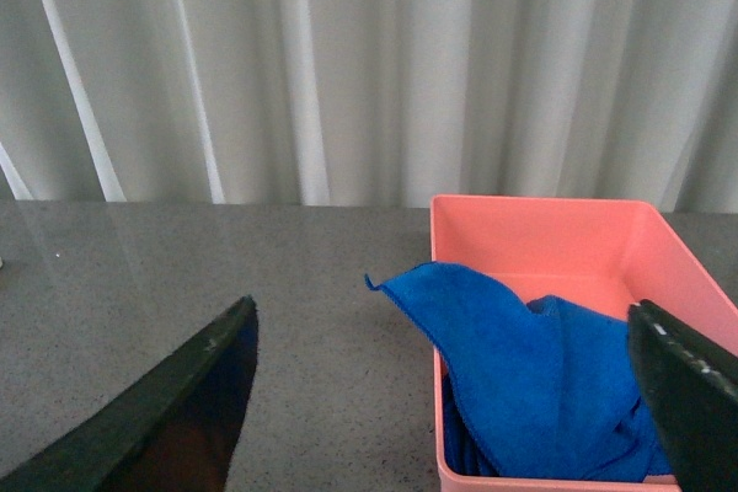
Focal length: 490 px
Side offset from my fingertips to the towel at (540,375)?
[A] left 103mm
[B] right 103mm
[B]

On which side, left or right, of the fingers is the bin at (689,257)?
[A] left
[B] right
[B]

The towel at (540,375): still ahead of the fingertips after they advance 300mm in the direction they face?
[A] Yes
[B] No
[B]

Gripper-frame vertical error to the towel at (540,375)?
[A] down 229mm
[B] up 229mm
[A]

if the hand moves 130mm straight ahead, does it still fall short of the bin at (689,257)
[A] No
[B] Yes
[B]

